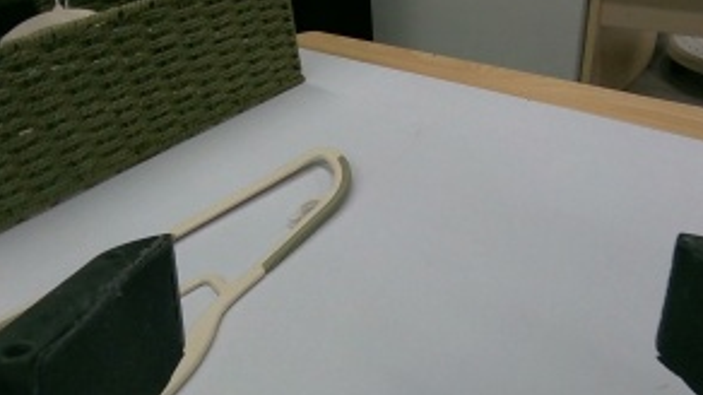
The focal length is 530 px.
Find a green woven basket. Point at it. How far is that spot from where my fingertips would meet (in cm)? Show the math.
Where the fingertips would meet: at (413, 251), depth ≈ 11.2 cm
Green woven basket: at (6, 126), depth ≈ 36.2 cm
Ahead = object depth - fingertip depth = 36.2 - 11.2 = 25.0 cm
Right of the fingertips ≈ -26.4 cm
Down from the fingertips ≈ -7.2 cm
Straight-line distance = sqrt(ahead^2 + right^2 + down^2) = sqrt(25.0^2 + (-26.4)^2 + (-7.2)^2) = 37.1 cm
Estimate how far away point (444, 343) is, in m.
0.257
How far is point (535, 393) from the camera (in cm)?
23.0
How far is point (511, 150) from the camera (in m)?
0.391
